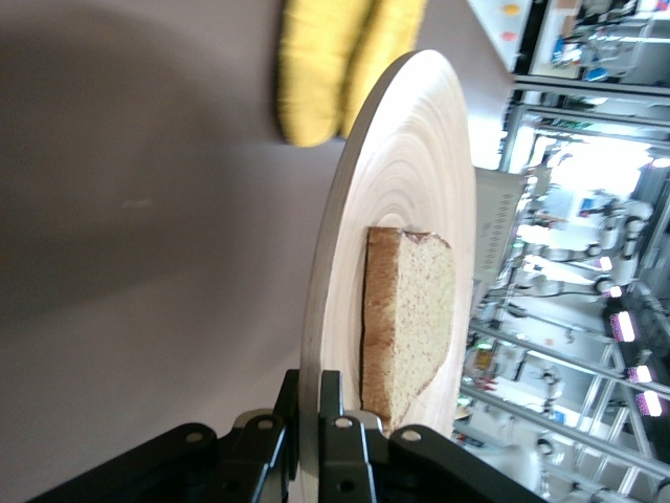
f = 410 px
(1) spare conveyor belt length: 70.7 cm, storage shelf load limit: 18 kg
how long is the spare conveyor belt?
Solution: The spare conveyor belt is 70.7 cm long.
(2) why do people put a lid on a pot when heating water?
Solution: A lid keeps heat and steam in, so the water boils sooner.
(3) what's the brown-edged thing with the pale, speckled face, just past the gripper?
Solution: a slice of bread
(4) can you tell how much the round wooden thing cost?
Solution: No, the photo doesn't show what it cost.
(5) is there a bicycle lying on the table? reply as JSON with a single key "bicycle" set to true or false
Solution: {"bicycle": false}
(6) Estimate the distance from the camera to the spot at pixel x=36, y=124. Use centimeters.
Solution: About 19.3 cm
